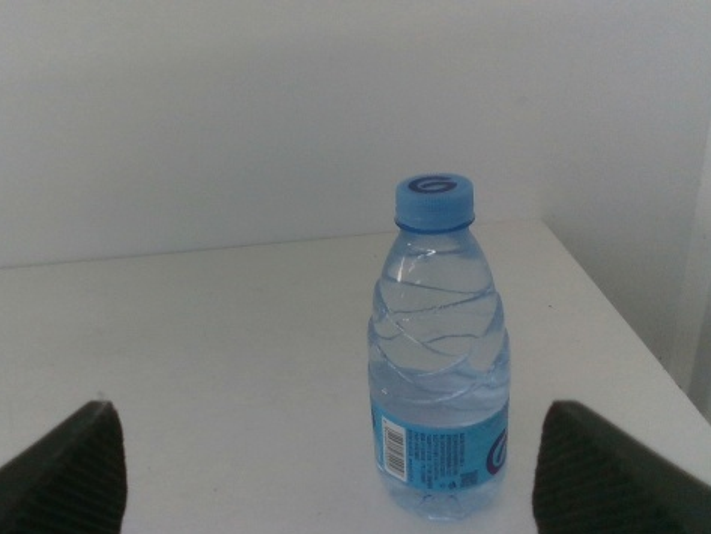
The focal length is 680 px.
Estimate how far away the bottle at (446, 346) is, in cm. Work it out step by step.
Actual size: about 5.9 cm
Edge pixels: (369, 346), (508, 346)
Size in the image = 508 - 369 = 139 px
Distance = focal length * actual size / size in the image = 680 * 5.9 / 139 = 28.9 cm
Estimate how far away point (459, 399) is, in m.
0.285
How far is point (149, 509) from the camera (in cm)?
35.1
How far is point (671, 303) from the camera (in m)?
0.667
